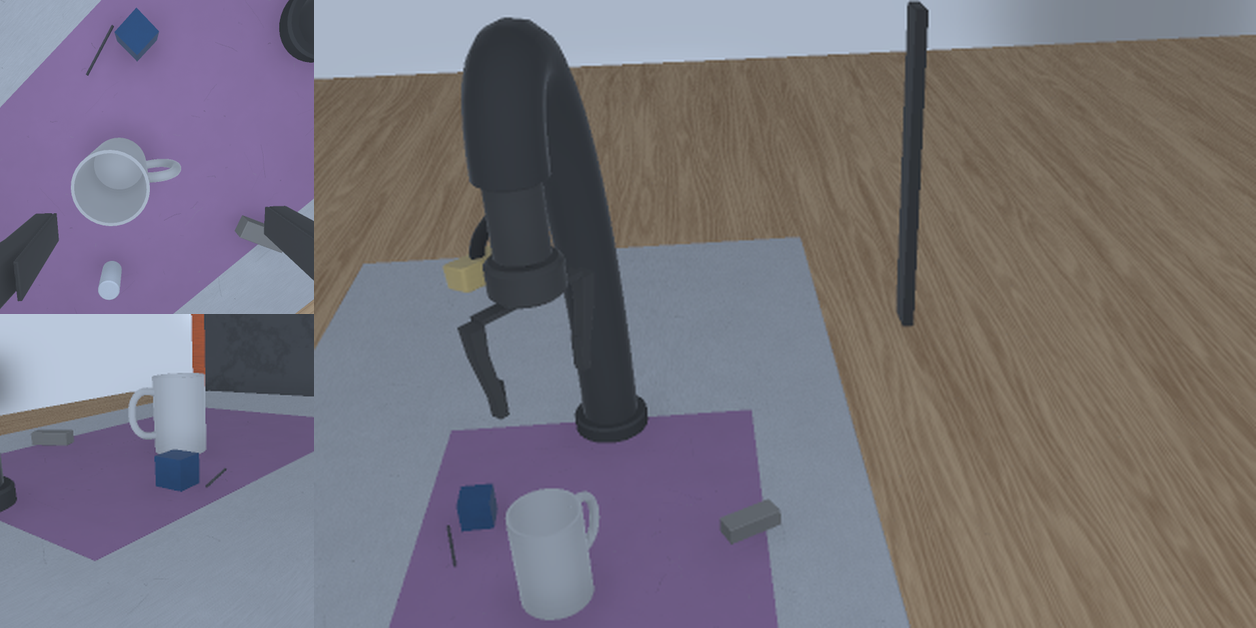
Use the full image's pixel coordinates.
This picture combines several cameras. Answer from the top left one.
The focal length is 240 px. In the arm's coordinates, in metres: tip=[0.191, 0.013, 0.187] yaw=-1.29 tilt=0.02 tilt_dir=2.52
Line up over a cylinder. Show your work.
Cylinder: pixel (110, 280)
Spot straight below the gripper: (146, 149)
Offset right in the picture ≈ -0.050 m
Offset up in the picture ≈ -0.160 m
Picture right, in the arm's axes = (cos(yaw), sin(yaw)) = (cos(-1.29), sin(-1.29)) = (0.277, -0.961)
Picture up, in the arm's axes = (-sin(yaw), cos(yaw)) = (0.961, 0.277)
Move = offset right · picture right + offset up · picture up = -0.050 · (0.277, -0.961) + (-0.160) · (0.961, 0.277) = (-0.168, 0.004) m
Goal = tip + move = (0.191, 0.013) + (-0.168, 0.004) = (0.023, 0.017) m
Distance to move = √((-0.168)² + 0.004²) = 0.168 m
Lined up before the move (within 0.02 m)? 0.168 ≥ 0.02, so no
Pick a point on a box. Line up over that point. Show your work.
Box: pixel (254, 233)
Spot straight below the gripper: (146, 149)
Offset right in the picture ≈ 0.139 m
Offset up in the picture ≈ -0.113 m
Picture right, in the arm's axes = (cos(yaw), sin(yaw)) = (cos(-1.29), sin(-1.29)) = (0.277, -0.961)
Picture up, in the arm's axes = (-sin(yaw), cos(yaw)) = (0.961, 0.277)
Move = offset right · picture right + offset up · picture up = 0.139 · (0.277, -0.961) + (-0.113) · (0.961, 0.277) = (-0.070, -0.165) m
Goal = tip + move = (0.191, 0.013) + (-0.070, -0.165) = (0.121, -0.152) m
Distance to move = √((-0.070)² + (-0.165)²) = 0.179 m
Lined up before the move (within 0.02 m)? 0.179 ≥ 0.02, so no
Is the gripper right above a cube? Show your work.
Cube: pixel (136, 34)
Spot straight below the gripper: (146, 149)
Offset right in the picture ≈ -0.008 m
Offset up in the picture ≈ 0.134 m
Picture right, in the arm's axes = (cos(yaw), sin(yaw)) = (cos(-1.29), sin(-1.29)) = (0.277, -0.961)
Picture up, in the arm's axes = (-sin(yaw), cos(yaw)) = (0.961, 0.277)
Move = offset right · picture right + offset up · picture up = -0.008 · (0.277, -0.961) + 0.134 · (0.961, 0.277) = (0.127, 0.045) m
Goal = tip + move = (0.191, 0.013) + (0.127, 0.045) = (0.318, 0.058) m
Distance to move = √(0.127² + 0.045²) = 0.135 m
Lined up (within 0.02 m)? 0.135 ≥ 0.02, so no
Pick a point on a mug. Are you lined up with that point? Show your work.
Mug: pixel (116, 182)
Spot straight below the gripper: (146, 149)
Offset right in the picture ≈ -0.041 m
Offset up in the picture ≈ -0.043 m
Picture right, in the arm's axes = (cos(yaw), sin(yaw)) = (cos(-1.29), sin(-1.29)) = (0.277, -0.961)
Picture up, in the arm's axes = (-sin(yaw), cos(yaw)) = (0.961, 0.277)
Move = offset right · picture right + offset up · picture up = -0.041 · (0.277, -0.961) + (-0.043) · (0.961, 0.277) = (-0.053, 0.027) m
Goal = tip + move = (0.191, 0.013) + (-0.053, 0.027) = (0.138, 0.040) m
Distance to move = √((-0.053)² + 0.027²) = 0.059 m
Lined up (within 0.02 m)? 0.059 ≥ 0.02, so no
